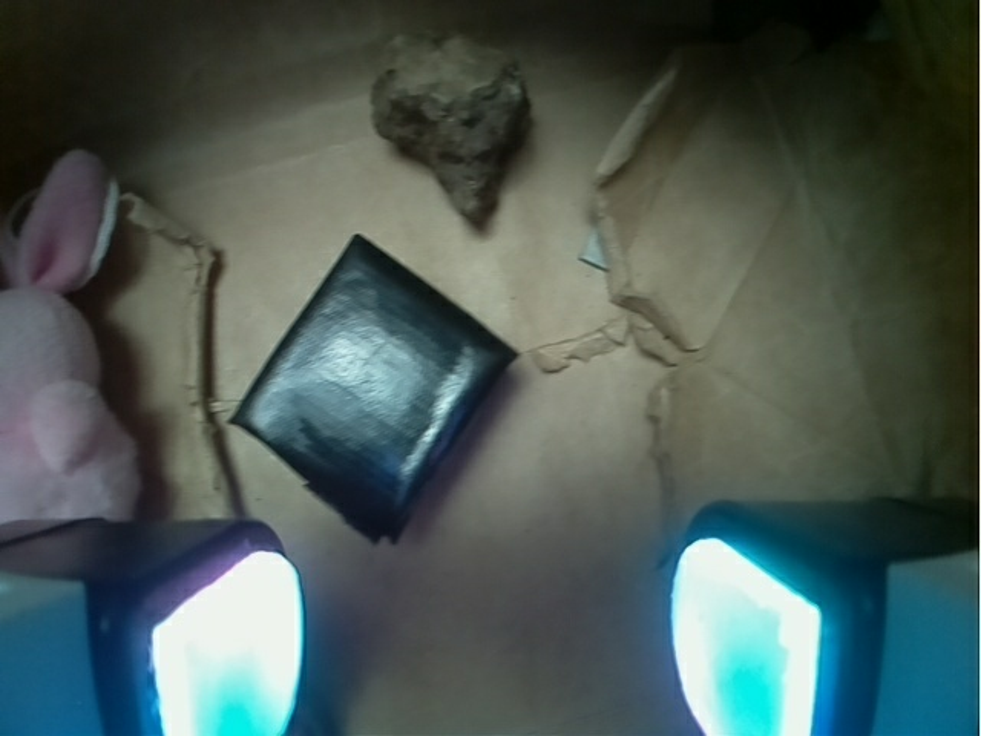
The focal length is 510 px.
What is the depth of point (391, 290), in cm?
10.3
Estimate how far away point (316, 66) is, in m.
0.12
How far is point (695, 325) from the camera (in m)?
0.12
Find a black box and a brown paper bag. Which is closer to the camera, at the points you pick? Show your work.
Black box: at (374, 387), depth ~ 10.0 cm
Brown paper bag: at (767, 354), depth ~ 12.1 cm
Compare the depths: 10.0 < 12.1
Closer to the camera: black box
